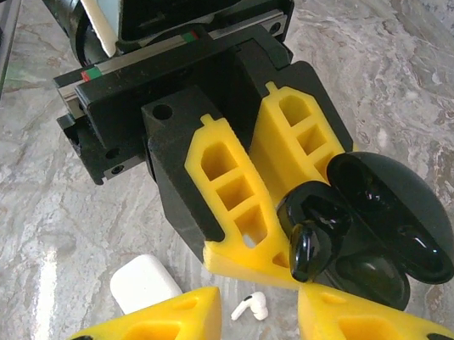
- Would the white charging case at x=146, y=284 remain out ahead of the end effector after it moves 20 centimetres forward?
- No.
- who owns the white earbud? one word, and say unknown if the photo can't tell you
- unknown
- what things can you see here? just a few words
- yellow and black gripper parts, white earbud, white case, glossy black open case
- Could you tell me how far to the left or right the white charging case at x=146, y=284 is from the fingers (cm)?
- Something like 9.2 centimetres to the left.
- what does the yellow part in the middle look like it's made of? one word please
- plastic
